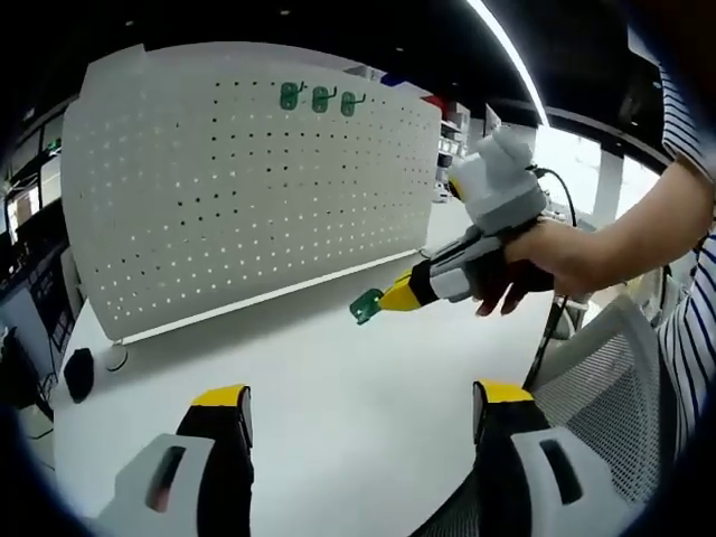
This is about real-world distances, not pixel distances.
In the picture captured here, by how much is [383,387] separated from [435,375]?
6.7 cm

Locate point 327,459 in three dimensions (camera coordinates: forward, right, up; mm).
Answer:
(164, -29, -164)

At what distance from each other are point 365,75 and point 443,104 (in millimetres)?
2144

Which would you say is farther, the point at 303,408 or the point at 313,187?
the point at 313,187

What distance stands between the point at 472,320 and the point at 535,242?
0.241 metres

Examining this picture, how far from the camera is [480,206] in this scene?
0.152 metres

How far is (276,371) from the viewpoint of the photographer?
24.9 cm

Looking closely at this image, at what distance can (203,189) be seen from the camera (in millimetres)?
241

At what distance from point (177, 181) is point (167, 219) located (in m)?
0.050

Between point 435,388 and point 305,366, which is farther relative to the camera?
point 305,366

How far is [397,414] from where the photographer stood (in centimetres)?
21.1

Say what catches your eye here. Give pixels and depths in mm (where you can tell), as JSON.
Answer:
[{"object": "white pegboard", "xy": [246, 190], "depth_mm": 282}, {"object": "hook", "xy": [366, 304], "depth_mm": 235}, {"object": "mesh chair", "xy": [627, 380]}, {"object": "white table", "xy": [313, 392], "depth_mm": 231}, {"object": "black mouse", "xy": [78, 373]}]

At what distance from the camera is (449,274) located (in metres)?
0.174

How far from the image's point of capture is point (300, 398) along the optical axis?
221 millimetres

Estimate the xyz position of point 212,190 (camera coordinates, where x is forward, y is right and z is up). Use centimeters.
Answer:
(25.0, -19.1, 11.0)

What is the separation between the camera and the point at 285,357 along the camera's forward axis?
27.0cm

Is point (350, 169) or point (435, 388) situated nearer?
point (435, 388)

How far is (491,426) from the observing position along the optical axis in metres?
0.065
